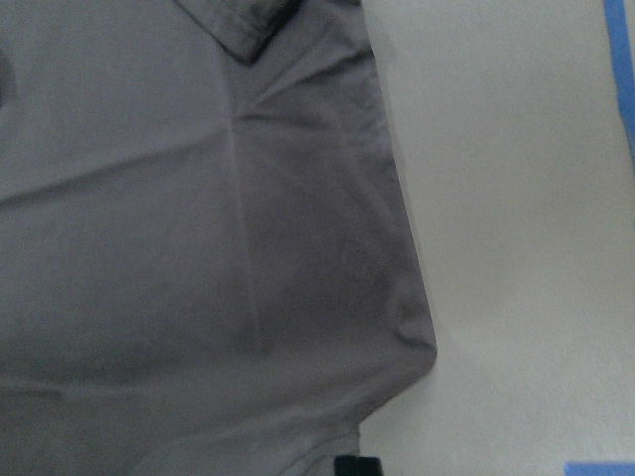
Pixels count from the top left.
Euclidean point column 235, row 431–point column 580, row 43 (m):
0.32
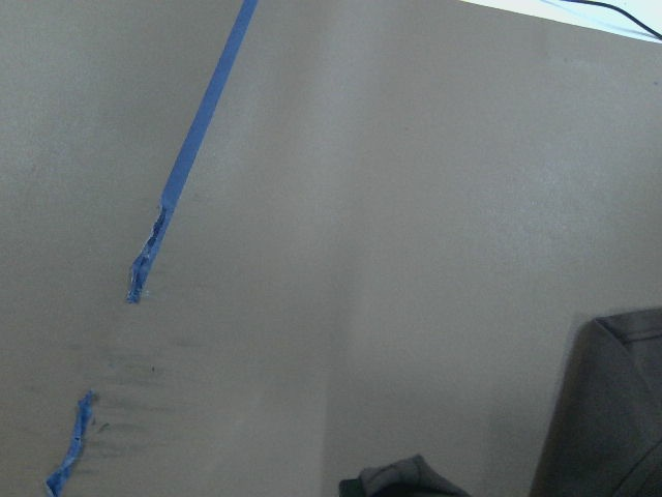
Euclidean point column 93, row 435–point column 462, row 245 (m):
0.21
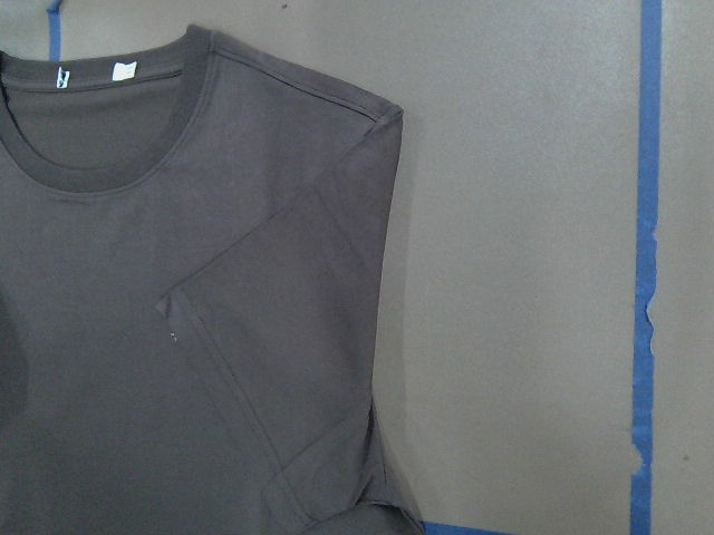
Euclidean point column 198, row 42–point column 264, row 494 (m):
0.30
